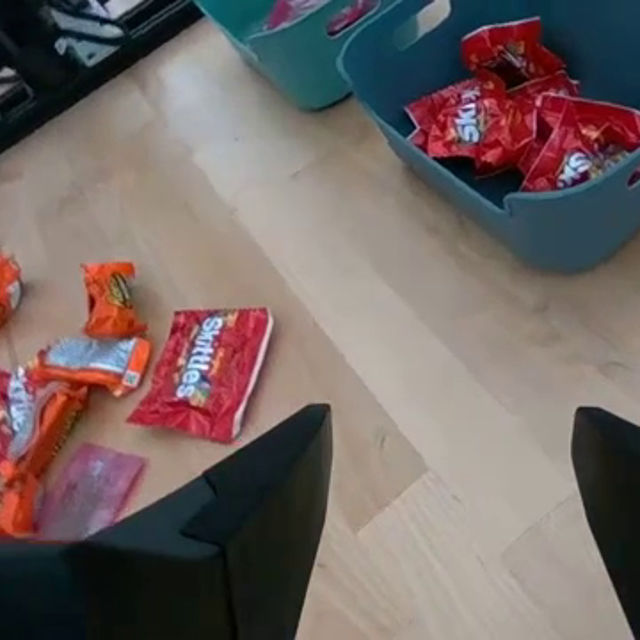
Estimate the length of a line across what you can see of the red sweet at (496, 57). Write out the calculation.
Physical size ~ 5.0 cm
Edge pixels: (467, 66), (540, 44)
Size in the image = sqrt((540 - 467)**2 + (66 - 44)**2) = 76 px
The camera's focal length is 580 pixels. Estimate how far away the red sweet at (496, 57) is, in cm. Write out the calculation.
Distance from the camera = focal length * physical size / size in the image = 580 * 5.0 / 76 = 38.2 cm
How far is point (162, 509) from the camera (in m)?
0.07
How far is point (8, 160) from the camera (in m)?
0.57
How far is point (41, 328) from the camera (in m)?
0.42
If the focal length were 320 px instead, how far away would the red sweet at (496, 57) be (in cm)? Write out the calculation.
Distance from the camera = focal length * physical size / size in the image = 320 * 5.0 / 76 = 21.1 cm
